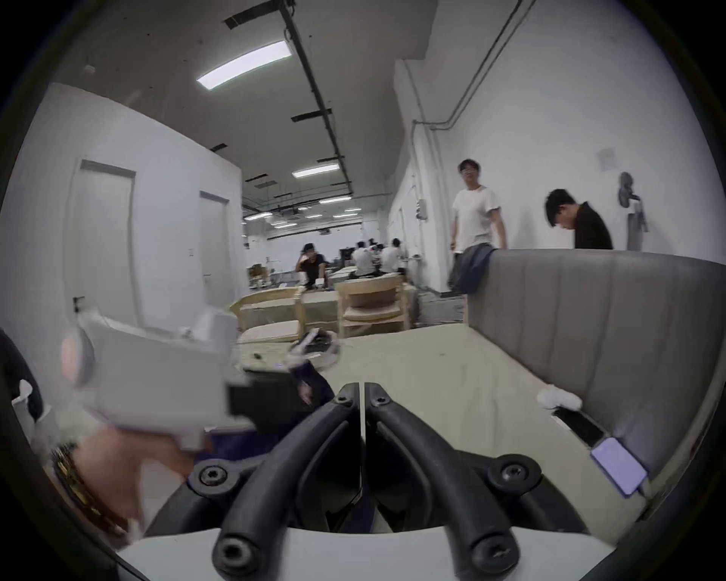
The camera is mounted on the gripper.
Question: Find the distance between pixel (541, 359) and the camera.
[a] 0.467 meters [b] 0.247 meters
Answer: a

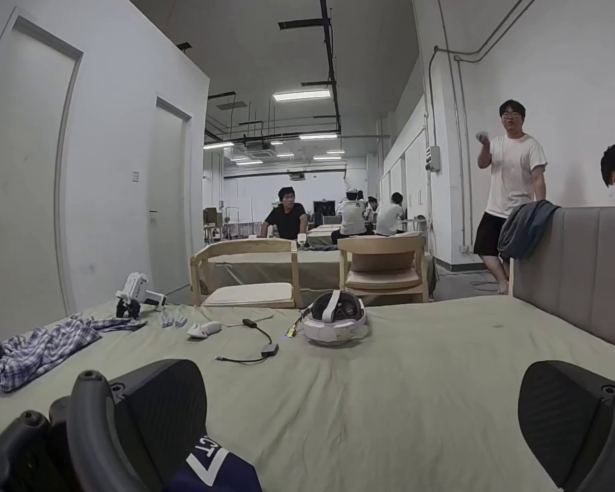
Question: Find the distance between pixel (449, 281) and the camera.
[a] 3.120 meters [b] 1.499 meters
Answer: a

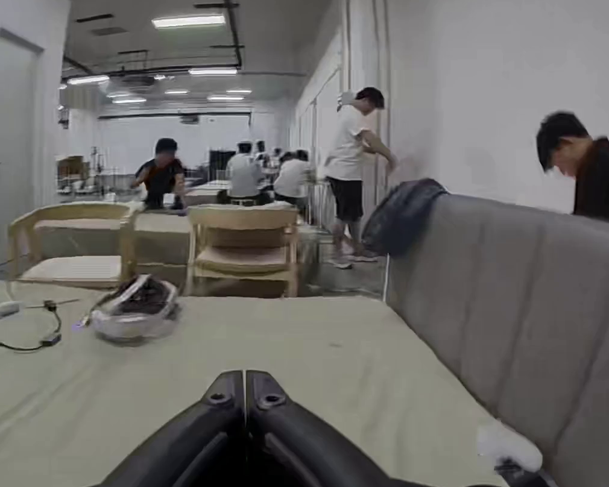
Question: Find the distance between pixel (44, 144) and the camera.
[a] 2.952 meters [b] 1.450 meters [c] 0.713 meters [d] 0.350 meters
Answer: a

